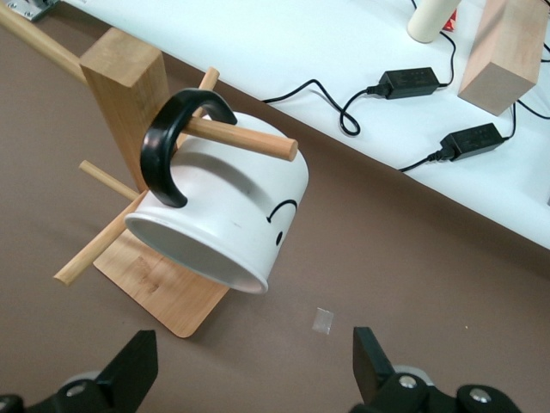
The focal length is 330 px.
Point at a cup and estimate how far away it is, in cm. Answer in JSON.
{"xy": [218, 208], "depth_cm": 17.1}
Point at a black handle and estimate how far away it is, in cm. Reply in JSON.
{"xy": [174, 115], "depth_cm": 14.4}
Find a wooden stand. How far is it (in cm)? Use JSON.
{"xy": [123, 72], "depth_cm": 13.8}
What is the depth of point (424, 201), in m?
0.547
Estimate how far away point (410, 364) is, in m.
0.443
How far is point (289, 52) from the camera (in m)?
0.634
